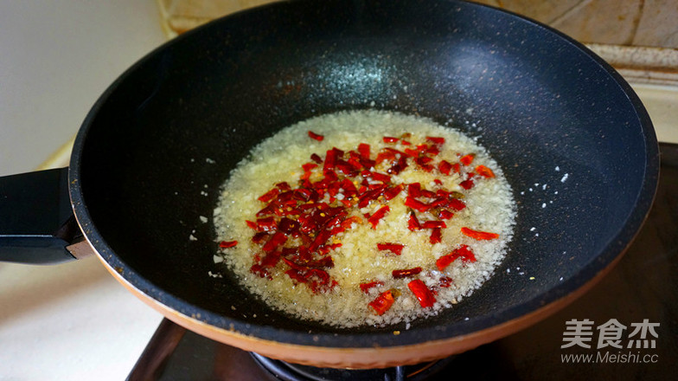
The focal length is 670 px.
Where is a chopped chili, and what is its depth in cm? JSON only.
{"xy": [479, 234], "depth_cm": 34.0}
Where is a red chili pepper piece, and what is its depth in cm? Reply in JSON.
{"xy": [454, 255], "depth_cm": 33.1}
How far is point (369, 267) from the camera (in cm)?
33.2
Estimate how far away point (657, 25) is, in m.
0.397
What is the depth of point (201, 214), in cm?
36.9
